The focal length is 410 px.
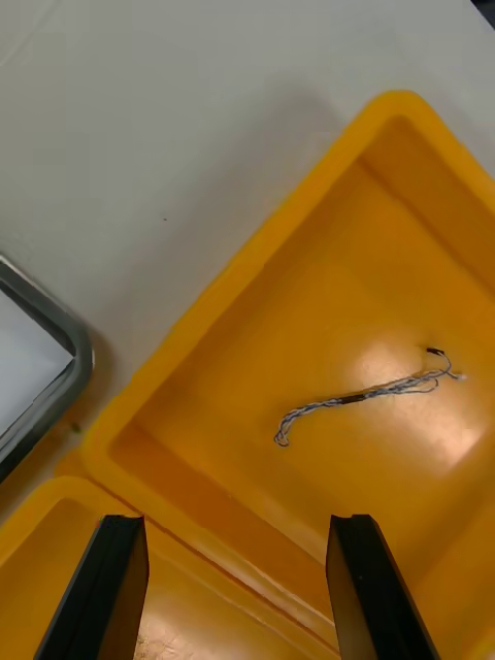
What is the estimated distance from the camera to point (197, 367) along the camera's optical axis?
12.33 inches

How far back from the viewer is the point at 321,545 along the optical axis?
34.7cm

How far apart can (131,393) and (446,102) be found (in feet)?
1.065

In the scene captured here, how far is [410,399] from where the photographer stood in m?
0.342

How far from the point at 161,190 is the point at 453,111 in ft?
0.786

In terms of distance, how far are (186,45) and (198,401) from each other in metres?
0.259

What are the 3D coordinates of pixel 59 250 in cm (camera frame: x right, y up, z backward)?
(-12.9, 5.7, -29.1)

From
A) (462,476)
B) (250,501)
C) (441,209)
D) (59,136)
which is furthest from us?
(462,476)

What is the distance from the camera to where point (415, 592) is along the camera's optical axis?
14.39 inches

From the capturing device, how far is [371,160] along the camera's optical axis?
306 millimetres

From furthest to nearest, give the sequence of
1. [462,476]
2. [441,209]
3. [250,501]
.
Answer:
[462,476] → [250,501] → [441,209]

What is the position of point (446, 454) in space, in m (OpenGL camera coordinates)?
(0.181, -0.109, -0.354)

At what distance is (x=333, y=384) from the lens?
330mm

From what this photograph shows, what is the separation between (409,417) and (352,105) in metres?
0.255

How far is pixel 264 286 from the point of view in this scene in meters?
0.313

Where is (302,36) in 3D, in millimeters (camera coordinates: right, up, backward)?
(47, 216, -296)

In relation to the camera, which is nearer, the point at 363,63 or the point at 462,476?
the point at 363,63

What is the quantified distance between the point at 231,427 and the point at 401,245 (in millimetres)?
199

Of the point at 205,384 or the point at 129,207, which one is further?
the point at 205,384

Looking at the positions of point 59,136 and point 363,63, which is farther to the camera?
point 363,63

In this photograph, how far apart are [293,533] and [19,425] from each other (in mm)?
236

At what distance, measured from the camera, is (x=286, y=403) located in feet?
1.071

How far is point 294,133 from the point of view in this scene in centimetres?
30.4
